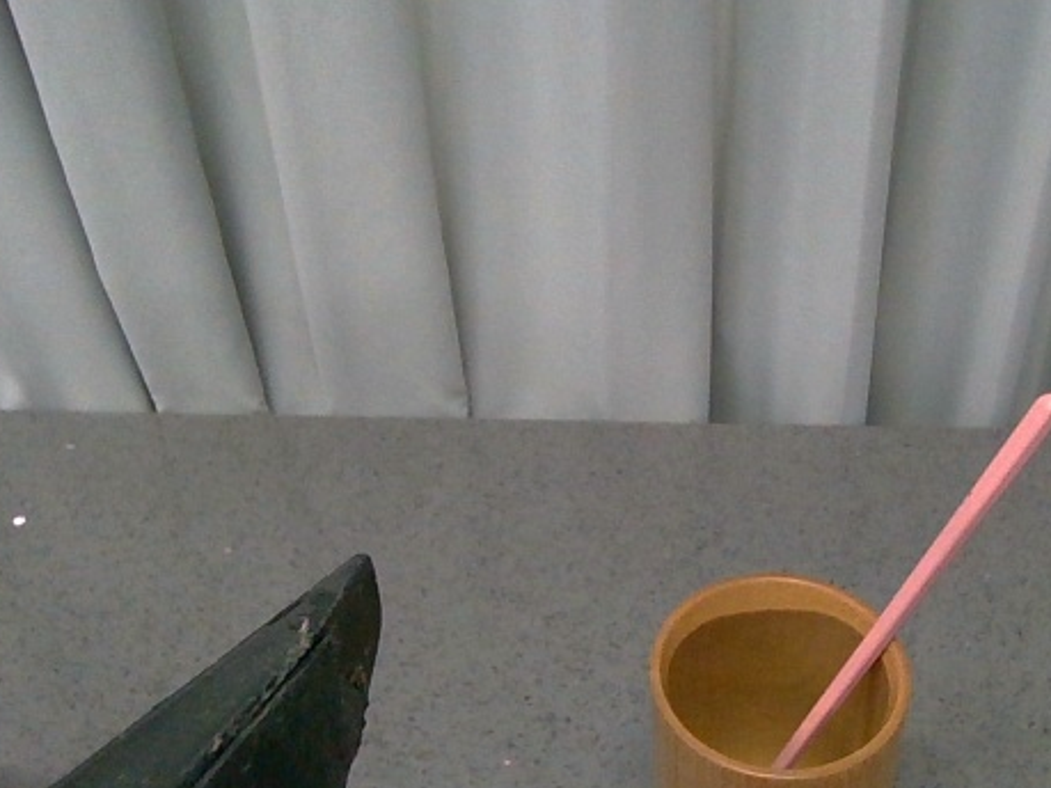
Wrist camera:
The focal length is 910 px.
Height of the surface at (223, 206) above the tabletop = 0.146 meters
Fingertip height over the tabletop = 0.287 meters
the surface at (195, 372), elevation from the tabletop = 0.036 meters
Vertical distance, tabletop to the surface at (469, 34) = 0.252 meters
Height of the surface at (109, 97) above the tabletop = 0.226 meters
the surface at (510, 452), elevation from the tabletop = 0.000 meters
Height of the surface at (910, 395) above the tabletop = 0.000 meters
